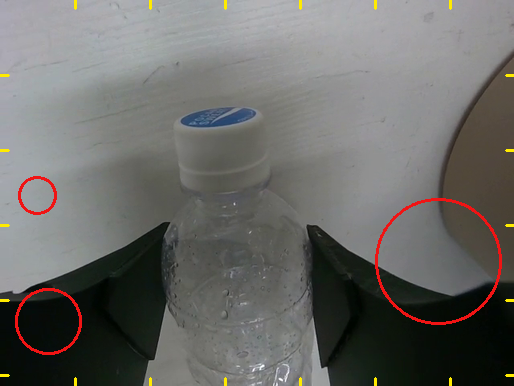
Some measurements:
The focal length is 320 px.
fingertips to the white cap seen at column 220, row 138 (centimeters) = 6
